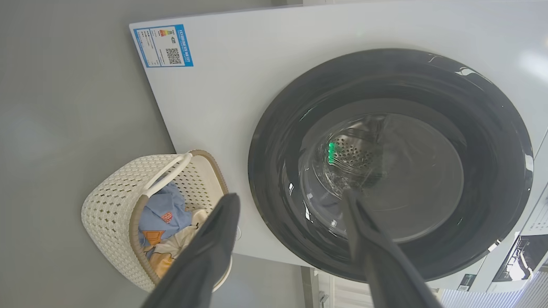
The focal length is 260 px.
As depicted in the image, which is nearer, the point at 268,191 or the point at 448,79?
the point at 448,79

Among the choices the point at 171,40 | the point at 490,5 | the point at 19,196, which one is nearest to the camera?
the point at 490,5

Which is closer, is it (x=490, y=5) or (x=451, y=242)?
(x=490, y=5)

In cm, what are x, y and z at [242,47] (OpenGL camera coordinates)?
(-5.0, 16.9, -41.4)

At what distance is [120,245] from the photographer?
1.353 feet

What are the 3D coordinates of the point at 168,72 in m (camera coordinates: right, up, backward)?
(-0.190, 0.149, -0.487)

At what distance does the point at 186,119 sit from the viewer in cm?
53.5

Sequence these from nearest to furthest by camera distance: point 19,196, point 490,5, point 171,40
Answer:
point 490,5 → point 19,196 → point 171,40

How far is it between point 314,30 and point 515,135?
31.8 cm

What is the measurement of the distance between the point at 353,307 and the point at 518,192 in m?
1.89

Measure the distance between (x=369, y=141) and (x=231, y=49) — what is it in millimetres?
296

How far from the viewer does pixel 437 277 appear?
0.48 metres

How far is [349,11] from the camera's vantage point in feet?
1.11

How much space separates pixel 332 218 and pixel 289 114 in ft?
0.89

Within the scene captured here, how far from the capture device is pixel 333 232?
0.55 m

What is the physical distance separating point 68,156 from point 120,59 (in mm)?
191

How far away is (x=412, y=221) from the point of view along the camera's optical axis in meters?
0.51

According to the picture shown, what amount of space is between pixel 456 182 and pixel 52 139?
0.65 meters

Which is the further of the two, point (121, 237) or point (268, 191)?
point (268, 191)

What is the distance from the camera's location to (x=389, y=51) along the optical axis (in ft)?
1.05

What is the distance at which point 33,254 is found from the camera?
1.221ft

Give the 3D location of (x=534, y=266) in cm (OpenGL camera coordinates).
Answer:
(52.2, -22.9, -45.9)

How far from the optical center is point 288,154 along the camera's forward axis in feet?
1.53
